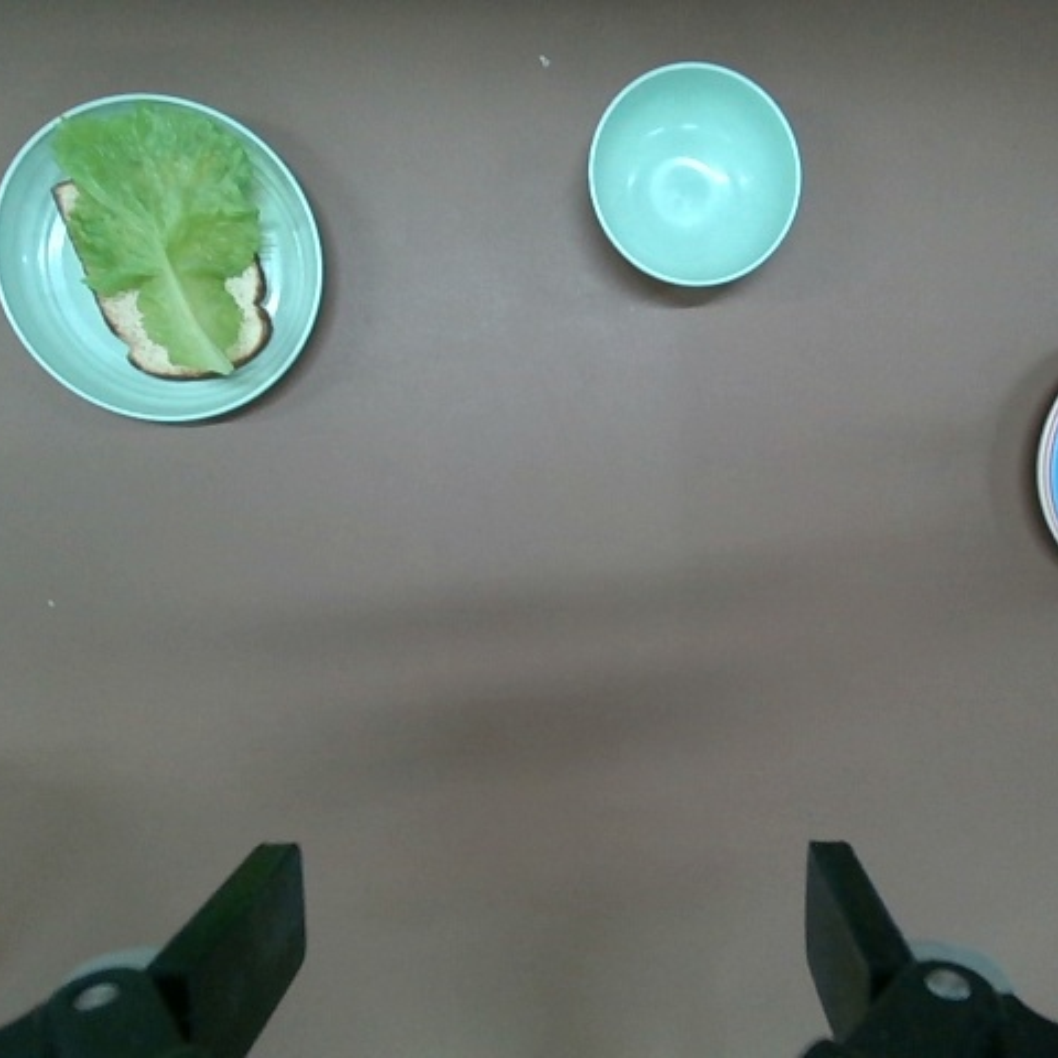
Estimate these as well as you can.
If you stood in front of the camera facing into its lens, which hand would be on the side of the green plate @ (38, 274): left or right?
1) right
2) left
1
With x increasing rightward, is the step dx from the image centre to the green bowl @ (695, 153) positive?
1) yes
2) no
1
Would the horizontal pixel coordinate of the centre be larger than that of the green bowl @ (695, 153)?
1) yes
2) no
2
